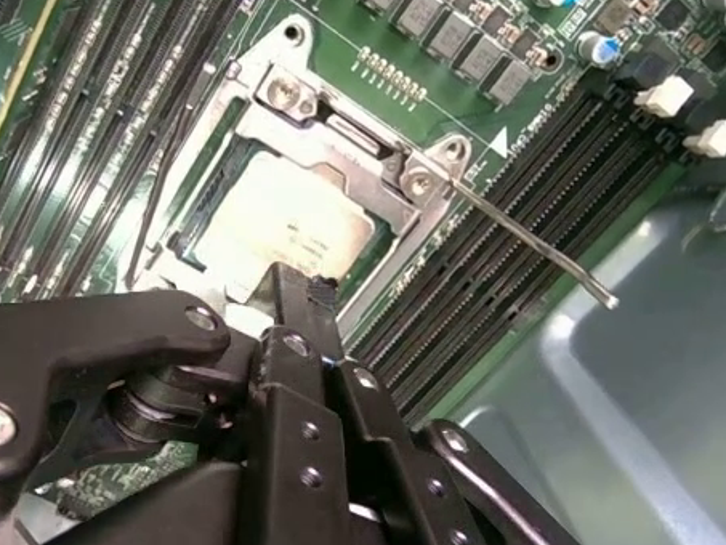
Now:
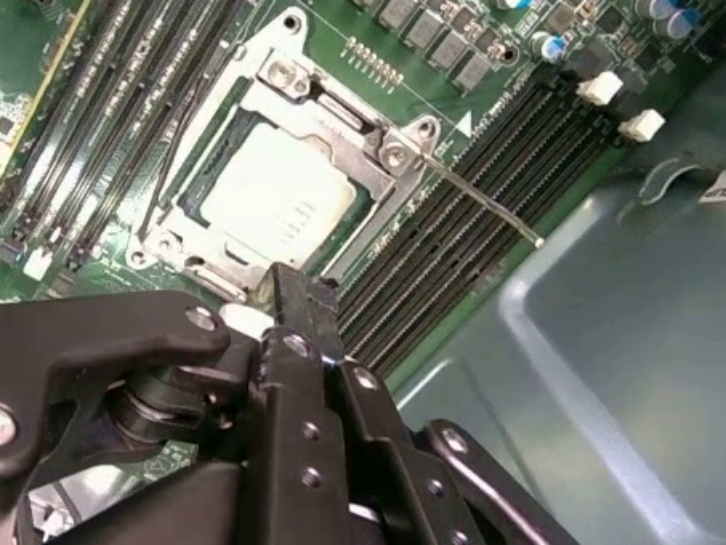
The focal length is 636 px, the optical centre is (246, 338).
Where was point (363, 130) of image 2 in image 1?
[380, 155]
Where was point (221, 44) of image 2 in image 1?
[208, 65]
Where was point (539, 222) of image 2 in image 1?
[587, 250]
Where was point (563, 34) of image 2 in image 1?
[616, 33]
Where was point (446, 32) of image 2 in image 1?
[477, 37]
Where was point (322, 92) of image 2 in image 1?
[332, 112]
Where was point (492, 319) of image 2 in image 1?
[532, 360]
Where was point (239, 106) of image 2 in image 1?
[235, 132]
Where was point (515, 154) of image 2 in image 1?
[559, 175]
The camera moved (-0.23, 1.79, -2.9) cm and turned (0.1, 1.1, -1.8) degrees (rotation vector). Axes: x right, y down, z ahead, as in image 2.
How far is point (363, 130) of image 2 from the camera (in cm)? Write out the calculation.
Same point in image 1: (380, 155)
Lens distortion: small
Corrected for the turn = (380, 155) rotated by (-0.1, -1.1, 1.8) degrees = (373, 161)
Parallax in y = 161 - 130 = 31 px
Pixels from centre = 161 - 338 = -177 px
Depth = (focal length * move down - pixels from centre * move ahead) / parallax = (636 * 1.79 - (-177) * (-2.9)) / 31 = (1138.44 - 513.3) / 31 = 625.14 / 31 = 20.2 cm
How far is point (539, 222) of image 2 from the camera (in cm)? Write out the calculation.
Same point in image 1: (587, 250)
Lens distortion: small
Corrected for the turn = (587, 250) rotated by (-0.1, -1.1, 1.8) degrees = (574, 262)
Parallax in y = 262 - 222 = 40 px
Pixels from centre = 262 - 338 = -76 px
Depth = (focal length * move down - pixels from centre * move ahead) / parallax = (636 * 1.79 - (-76) * (-2.9)) / 40 = (1138.44 - 220.4) / 40 = 918.04 / 40 = 23.0 cm
